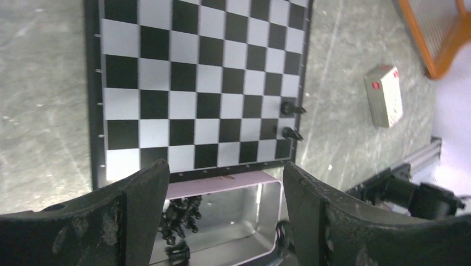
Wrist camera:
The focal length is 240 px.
Measure the gap from the fingertips to the black pawn near column 290, row 134.
Roughly 223 millimeters.

Looking at this frame, how far are the fingertips from the board near column 196, row 61?
I'd put it at 162 millimeters.

What is the projected distance from the fingertips to the small white box near column 381, row 77 along the approach direction?
Close to 279 millimeters.

In order to align with the small white box near column 381, row 77, should the arm translate left or right?
That's right.

